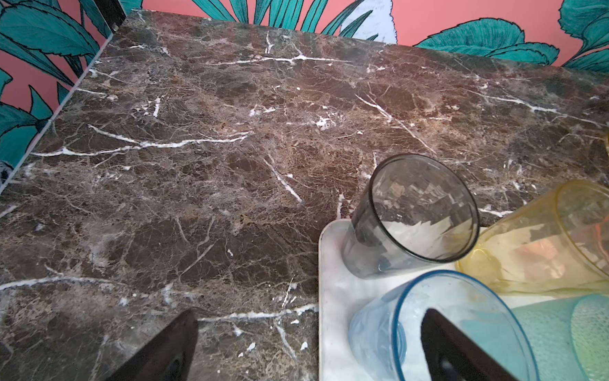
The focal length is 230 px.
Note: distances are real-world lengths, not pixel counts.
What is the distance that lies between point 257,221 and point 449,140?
1.139 ft

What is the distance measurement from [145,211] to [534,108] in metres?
0.702

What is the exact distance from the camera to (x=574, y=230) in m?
0.181

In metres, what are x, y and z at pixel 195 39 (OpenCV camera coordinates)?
(-0.213, -0.277, 0.457)

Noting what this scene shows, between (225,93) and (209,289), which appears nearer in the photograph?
(209,289)

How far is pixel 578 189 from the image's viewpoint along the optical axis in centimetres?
19.2

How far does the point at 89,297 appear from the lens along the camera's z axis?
0.249 metres

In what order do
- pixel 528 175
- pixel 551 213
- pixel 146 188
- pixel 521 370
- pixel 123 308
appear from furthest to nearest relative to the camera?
pixel 528 175, pixel 146 188, pixel 123 308, pixel 551 213, pixel 521 370

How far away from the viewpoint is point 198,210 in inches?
11.89

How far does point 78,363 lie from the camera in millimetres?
224

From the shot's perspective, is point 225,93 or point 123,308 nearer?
point 123,308

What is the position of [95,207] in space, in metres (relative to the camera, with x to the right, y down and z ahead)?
(-0.259, 0.020, 0.291)

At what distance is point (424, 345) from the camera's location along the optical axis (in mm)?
94

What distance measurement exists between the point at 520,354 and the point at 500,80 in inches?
21.75

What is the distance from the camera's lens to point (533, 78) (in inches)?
19.78

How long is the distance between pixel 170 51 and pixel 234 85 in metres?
0.145

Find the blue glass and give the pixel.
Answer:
(412, 320)

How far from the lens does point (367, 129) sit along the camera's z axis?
39.2 cm
